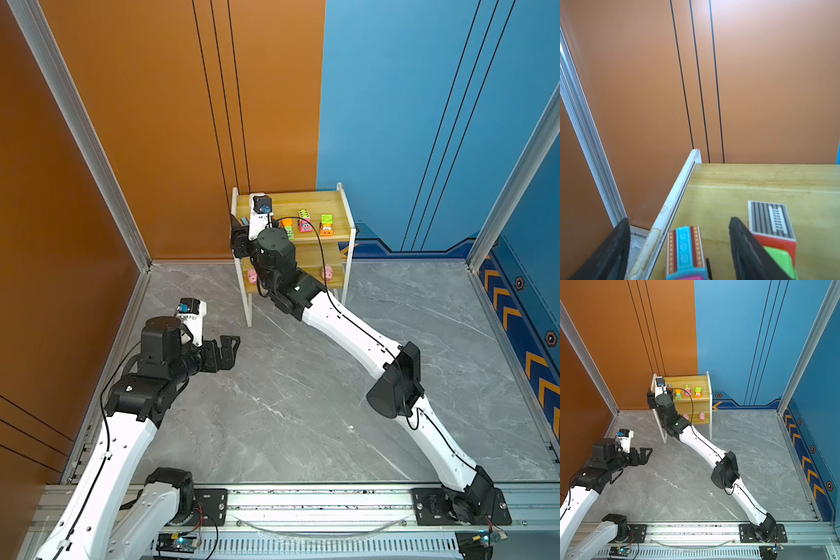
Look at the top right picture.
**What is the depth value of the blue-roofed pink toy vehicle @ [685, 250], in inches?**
The camera is 3.9 in from the blue-roofed pink toy vehicle @ [685, 250].

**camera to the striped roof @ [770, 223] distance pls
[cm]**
Around 11.4 cm.

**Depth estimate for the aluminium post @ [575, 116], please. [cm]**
Maybe 42.1 cm.

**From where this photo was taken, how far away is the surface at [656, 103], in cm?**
The camera is 37.4 cm from the surface at [656, 103].

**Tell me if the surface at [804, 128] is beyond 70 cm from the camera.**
No

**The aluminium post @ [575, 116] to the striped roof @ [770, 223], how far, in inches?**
I'd say 20.9 in.

